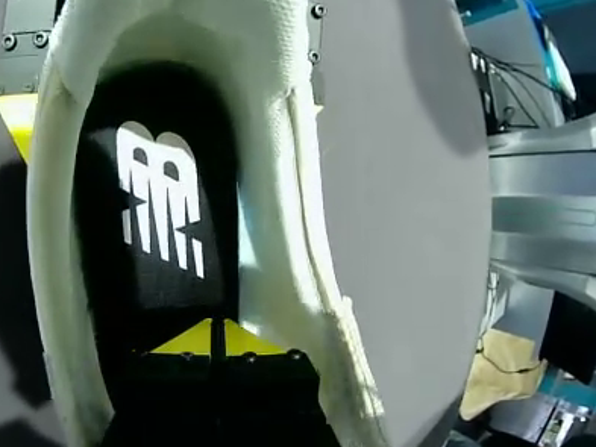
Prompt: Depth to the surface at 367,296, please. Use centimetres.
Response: Roughly 22.2 cm from the viewpoint.

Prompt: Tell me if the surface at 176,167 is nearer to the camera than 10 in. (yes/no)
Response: Yes.

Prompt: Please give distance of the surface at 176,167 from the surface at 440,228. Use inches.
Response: Roughly 9.1 in.

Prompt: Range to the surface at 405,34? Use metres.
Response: 0.233 m.

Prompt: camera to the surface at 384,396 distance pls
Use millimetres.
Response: About 252 mm from the camera.

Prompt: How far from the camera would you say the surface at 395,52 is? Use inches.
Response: Roughly 8.9 in.

